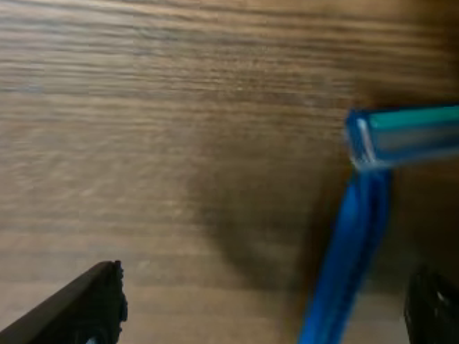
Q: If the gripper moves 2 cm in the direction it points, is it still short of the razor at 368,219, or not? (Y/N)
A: Y
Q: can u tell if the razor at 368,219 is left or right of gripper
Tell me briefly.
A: Compared with the jaws, the razor at 368,219 is off to the right.
